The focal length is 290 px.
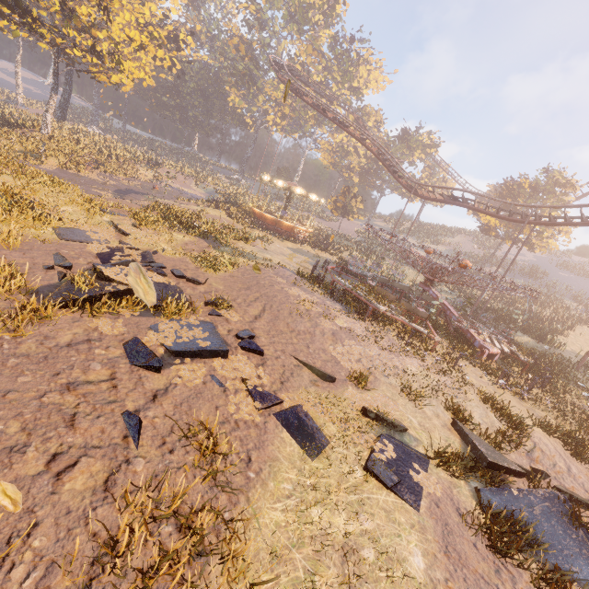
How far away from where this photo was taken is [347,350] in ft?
33.0

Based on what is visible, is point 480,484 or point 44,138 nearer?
point 480,484

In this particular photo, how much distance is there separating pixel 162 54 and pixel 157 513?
119ft

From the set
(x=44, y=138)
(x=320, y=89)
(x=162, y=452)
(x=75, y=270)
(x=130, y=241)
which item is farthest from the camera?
(x=320, y=89)

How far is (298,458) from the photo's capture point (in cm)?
525

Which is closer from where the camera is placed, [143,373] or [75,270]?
[143,373]

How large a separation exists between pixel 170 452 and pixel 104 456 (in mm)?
862

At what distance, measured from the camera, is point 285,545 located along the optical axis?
11.9 ft

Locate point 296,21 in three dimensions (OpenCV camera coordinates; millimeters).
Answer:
(442, -52380, 56531)

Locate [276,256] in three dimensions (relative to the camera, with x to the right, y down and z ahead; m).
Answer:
(-1.20, -2.56, 19.77)

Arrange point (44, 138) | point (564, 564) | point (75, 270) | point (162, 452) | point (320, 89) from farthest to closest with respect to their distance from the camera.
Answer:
point (320, 89) → point (44, 138) → point (75, 270) → point (564, 564) → point (162, 452)

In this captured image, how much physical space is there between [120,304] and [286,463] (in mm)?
5635

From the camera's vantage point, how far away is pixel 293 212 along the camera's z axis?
49.3 m

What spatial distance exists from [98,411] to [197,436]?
61.9 inches

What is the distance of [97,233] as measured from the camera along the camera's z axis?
11.8m

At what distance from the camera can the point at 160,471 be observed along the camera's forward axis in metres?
4.14

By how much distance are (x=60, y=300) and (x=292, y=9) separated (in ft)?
247

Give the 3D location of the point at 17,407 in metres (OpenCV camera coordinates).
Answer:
(-3.97, 1.62, 4.22)

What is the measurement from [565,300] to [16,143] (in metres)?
62.4

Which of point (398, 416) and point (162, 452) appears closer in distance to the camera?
point (162, 452)

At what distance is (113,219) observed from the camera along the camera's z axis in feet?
43.9

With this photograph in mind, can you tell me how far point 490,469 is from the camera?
665 centimetres

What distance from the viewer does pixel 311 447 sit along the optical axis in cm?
554
